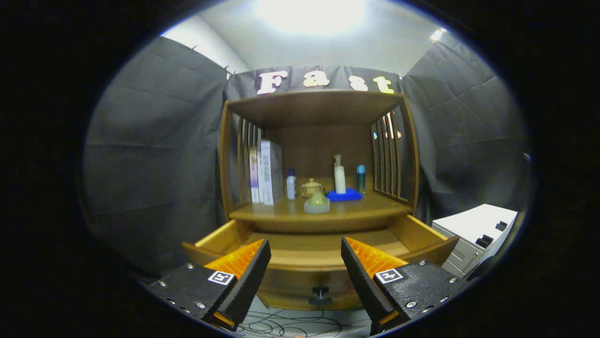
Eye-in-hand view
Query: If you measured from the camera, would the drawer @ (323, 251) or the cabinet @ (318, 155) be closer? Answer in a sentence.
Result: Comparing the drawer @ (323, 251) with the cabinet @ (318, 155), the nearer to the camera is the drawer.
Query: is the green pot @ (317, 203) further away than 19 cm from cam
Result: yep
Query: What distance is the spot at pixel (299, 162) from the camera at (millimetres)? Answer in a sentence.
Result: Along the camera's viewing axis, the spot at pixel (299, 162) is 704 mm out.
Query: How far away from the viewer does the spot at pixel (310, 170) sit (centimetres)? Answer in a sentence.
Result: The spot at pixel (310, 170) appears at a camera distance of 70.1 cm.
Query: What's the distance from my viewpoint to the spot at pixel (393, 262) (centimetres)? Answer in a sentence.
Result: The spot at pixel (393, 262) lies at roughly 7.8 cm from the camera.
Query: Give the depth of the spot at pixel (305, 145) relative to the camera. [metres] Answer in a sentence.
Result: From where the picture was taken, the spot at pixel (305, 145) is about 0.698 m away.
